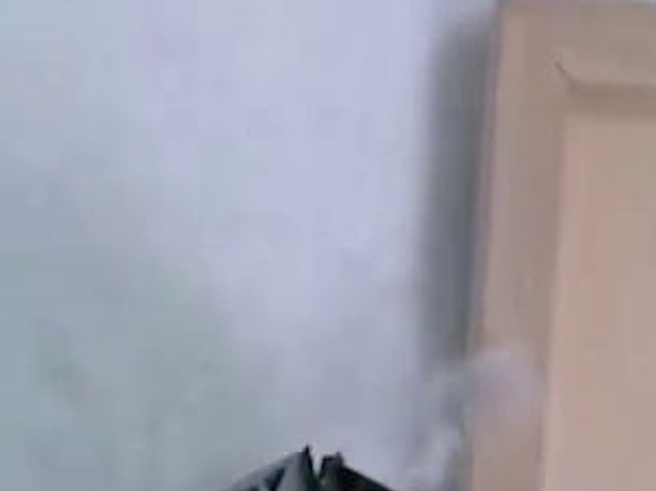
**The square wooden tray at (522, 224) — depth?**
4.5 in

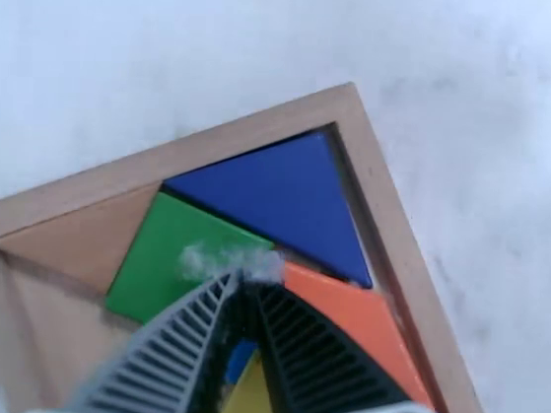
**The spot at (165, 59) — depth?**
4.6 in

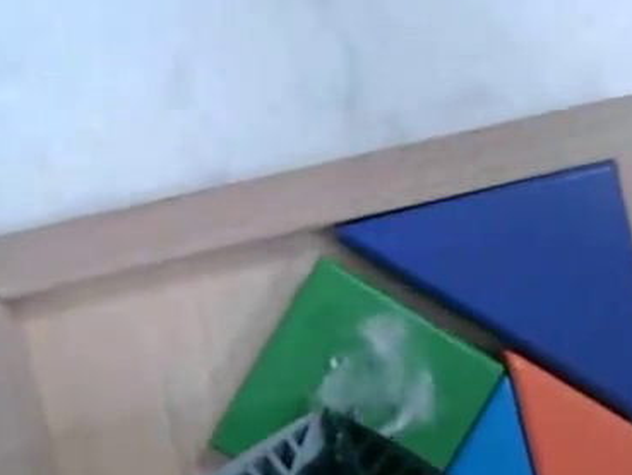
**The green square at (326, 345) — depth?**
4.6 in

